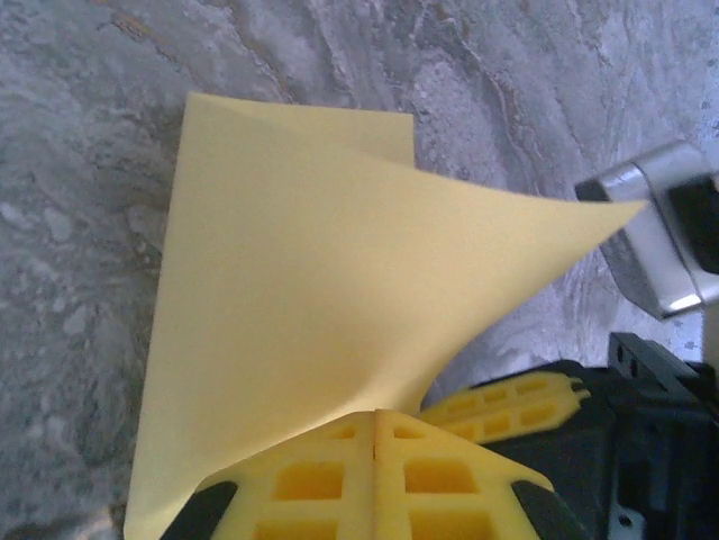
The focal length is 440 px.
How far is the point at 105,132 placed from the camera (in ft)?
0.250

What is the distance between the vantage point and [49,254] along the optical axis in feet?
0.238

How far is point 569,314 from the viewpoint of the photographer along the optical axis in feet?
0.856

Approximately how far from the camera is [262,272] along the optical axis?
10.0cm

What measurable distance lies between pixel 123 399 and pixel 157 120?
5.3 cm

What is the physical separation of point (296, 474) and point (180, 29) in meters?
0.083

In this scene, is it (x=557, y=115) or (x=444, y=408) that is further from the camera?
(x=557, y=115)

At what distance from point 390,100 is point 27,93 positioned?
0.287 feet

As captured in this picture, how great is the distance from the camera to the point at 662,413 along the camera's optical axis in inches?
4.04

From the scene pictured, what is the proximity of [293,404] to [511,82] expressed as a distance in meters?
0.150

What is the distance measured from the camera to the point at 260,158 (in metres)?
0.094

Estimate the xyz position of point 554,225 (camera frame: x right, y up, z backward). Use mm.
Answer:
(45, 11, -105)

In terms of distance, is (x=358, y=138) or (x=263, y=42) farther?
(x=358, y=138)

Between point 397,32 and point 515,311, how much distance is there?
0.438 feet

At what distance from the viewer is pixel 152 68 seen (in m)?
0.080

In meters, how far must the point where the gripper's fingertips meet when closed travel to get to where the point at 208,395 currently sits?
0.036

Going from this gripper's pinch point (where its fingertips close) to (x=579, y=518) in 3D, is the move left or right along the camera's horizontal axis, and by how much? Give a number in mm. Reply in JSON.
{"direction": "right", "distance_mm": 52}

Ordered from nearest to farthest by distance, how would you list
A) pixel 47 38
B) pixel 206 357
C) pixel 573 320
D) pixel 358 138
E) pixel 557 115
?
pixel 47 38 → pixel 206 357 → pixel 358 138 → pixel 557 115 → pixel 573 320

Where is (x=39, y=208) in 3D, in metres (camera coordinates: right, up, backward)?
(-0.053, 0.010, -0.071)

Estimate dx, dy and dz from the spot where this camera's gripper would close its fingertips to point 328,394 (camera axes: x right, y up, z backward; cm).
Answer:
(-1.1, 0.2, -2.5)

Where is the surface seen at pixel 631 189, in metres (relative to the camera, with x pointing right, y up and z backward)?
(0.066, 0.020, -0.107)

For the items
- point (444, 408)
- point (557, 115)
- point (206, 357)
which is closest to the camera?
point (206, 357)

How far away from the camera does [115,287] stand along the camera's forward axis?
0.080 meters

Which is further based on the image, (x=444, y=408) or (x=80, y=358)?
(x=444, y=408)

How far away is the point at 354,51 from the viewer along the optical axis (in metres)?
0.115

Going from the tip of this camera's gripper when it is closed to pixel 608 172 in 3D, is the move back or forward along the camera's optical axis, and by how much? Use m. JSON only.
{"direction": "forward", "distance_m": 0.019}

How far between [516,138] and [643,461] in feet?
0.428
